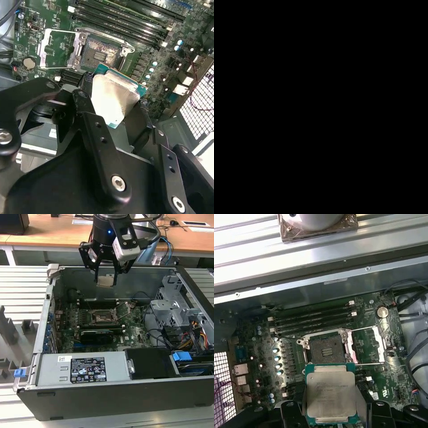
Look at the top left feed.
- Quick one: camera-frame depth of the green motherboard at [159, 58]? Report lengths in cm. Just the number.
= 30.5
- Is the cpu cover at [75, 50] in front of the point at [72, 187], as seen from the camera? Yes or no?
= no
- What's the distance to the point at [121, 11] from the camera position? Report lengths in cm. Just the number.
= 25.8
